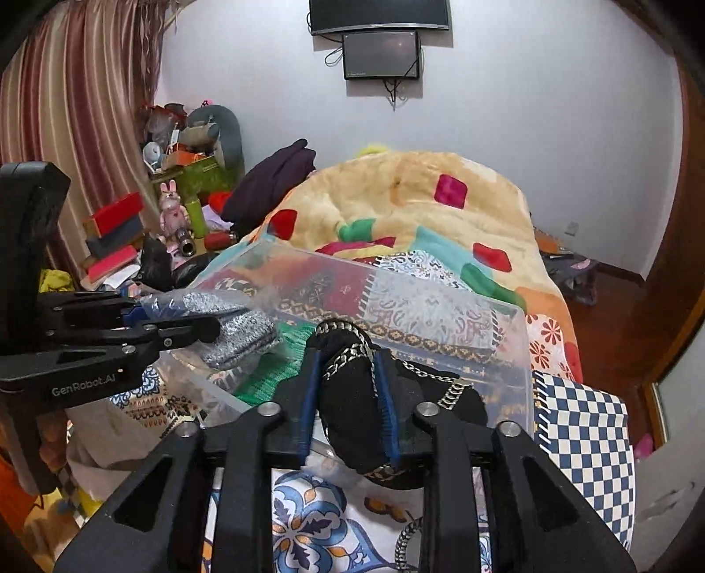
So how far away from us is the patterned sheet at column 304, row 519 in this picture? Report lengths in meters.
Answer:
Maybe 0.13 meters.
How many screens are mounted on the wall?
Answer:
There are two dark screens on the wall, one above the other.
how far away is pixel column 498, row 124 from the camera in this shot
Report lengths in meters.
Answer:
Roughly 1.08 meters from the viewpoint.
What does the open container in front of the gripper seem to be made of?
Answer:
It seems to be made of clear plastic.
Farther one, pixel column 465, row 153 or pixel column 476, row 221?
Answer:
Pixel column 465, row 153 is farther.
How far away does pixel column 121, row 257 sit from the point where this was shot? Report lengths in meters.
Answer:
0.73 meters from the camera.
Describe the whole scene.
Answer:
A black gripper holds a black fabric item with patterned trim over a clear open container, and another gripper on the left is by a silvery item. Behind them is a bed with a colourful blanket, along with a pile of assorted things next to striped curtains. Dark screens hang on the pale wall at the back.
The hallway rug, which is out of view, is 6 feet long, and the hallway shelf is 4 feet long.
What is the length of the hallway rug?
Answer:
The hallway rug is 6 feet long.
